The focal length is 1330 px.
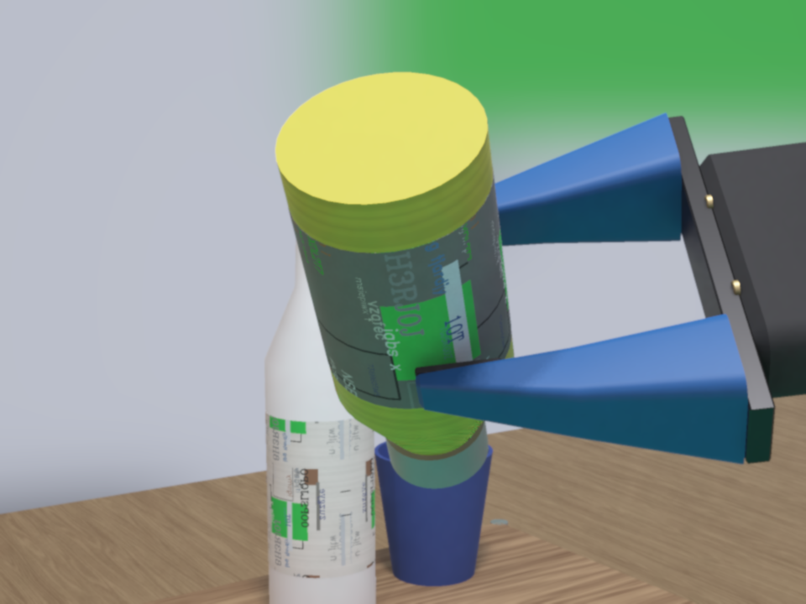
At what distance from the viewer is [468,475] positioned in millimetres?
390

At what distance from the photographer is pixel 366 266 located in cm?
31.5

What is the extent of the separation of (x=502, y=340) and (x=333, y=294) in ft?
0.17

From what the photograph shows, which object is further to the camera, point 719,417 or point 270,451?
point 270,451

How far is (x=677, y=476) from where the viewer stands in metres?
4.60

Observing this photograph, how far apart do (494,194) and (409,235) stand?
0.101 ft

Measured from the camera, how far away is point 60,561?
12.428 ft

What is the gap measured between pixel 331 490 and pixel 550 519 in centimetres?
332.3

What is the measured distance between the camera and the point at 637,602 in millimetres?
972

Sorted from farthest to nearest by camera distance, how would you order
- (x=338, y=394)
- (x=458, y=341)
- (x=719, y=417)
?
(x=338, y=394), (x=458, y=341), (x=719, y=417)

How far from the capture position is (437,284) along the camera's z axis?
0.32m

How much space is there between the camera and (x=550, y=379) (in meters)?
0.32

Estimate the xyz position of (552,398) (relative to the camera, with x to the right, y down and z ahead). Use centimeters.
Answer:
(3.6, 2.3, 32.2)

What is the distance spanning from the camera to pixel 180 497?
173.16 inches

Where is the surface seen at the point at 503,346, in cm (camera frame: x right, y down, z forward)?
(2.7, 1.2, 35.5)

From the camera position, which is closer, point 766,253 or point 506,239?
point 766,253

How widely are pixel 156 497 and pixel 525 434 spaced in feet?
5.01

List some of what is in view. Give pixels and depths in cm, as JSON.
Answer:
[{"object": "bottle", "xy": [400, 254], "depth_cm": 31.2}]
